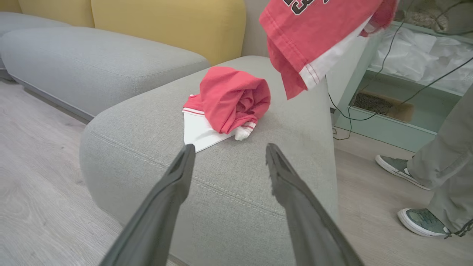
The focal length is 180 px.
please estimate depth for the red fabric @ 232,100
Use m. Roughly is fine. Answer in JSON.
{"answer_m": 0.33}
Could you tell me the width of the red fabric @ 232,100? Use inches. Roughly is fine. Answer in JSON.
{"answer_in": 6}
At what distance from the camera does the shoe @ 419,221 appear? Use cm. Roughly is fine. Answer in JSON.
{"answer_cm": 62}
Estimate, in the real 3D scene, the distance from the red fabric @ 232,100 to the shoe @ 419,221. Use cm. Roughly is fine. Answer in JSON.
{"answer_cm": 84}
